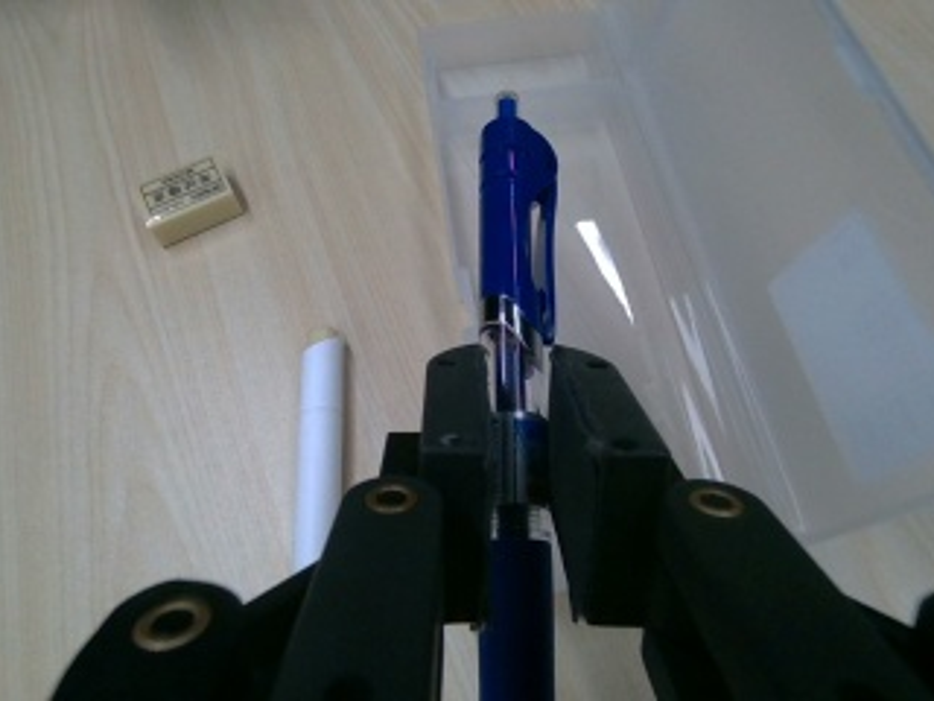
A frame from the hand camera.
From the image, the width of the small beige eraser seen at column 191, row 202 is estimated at 0.9 inches.
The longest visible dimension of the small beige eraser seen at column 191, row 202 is 1.2 inches.
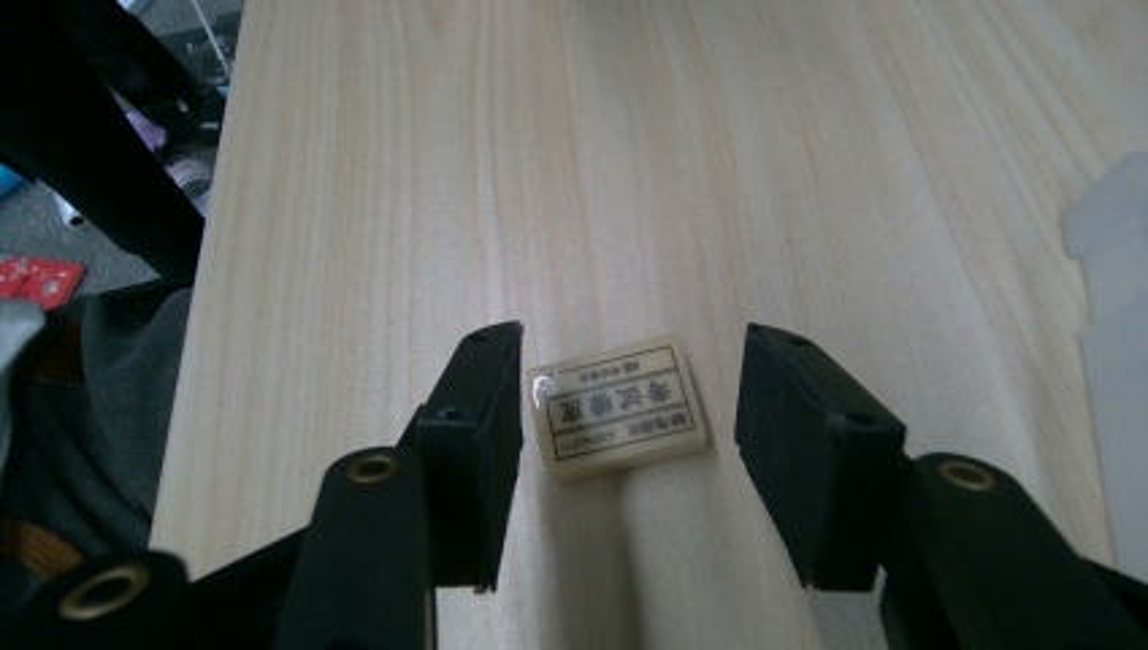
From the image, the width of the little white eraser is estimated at 0.9 inches.
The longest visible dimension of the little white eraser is 1.3 inches.
